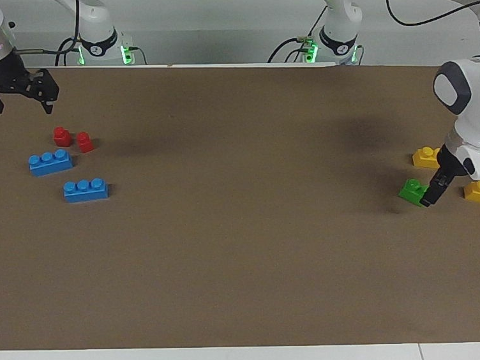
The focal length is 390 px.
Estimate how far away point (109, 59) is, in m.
1.328
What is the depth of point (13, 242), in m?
0.900
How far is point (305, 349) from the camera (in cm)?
78.0
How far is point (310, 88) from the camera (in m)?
1.203
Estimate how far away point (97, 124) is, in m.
1.105
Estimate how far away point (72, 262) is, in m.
0.877
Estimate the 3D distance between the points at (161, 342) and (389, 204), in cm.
61.7
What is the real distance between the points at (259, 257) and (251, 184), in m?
0.188
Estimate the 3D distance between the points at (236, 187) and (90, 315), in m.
0.433
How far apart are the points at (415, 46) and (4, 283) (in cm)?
207.2
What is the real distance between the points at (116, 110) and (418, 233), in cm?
85.4
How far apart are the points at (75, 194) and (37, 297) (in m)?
0.235
